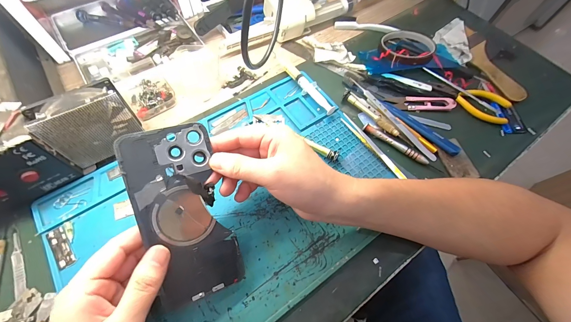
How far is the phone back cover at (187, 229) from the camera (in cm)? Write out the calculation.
Opposite edges: (157, 129), (207, 295)
Actual size parallel to the image plane ≈ 15.4 cm
Apparent size = √((207 − 157)² + (295 − 129)²) = 173 px
Focal length ≈ 250 px
Depth = focal length × actual size ÷ apparent size = 250 × 15.4 ÷ 173 = 22.3 cm
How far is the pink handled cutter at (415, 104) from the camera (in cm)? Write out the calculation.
Opposite edges: (383, 101), (457, 103)
Actual size parallel to the image plane ≈ 11.1 cm
Apparent size = √((457 − 383)² + (103 − 101)²) = 74 px
Depth = focal length × actual size ÷ apparent size = 250 × 11.1 ÷ 74 = 37.5 cm
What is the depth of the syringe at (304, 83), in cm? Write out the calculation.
Opposite edges: (272, 52), (333, 112)
Actual size parallel to the image plane ≈ 12.9 cm
Apparent size = √((333 − 272)² + (112 − 52)²) = 86 px
Depth = focal length × actual size ÷ apparent size = 250 × 12.9 ÷ 86 = 37.5 cm
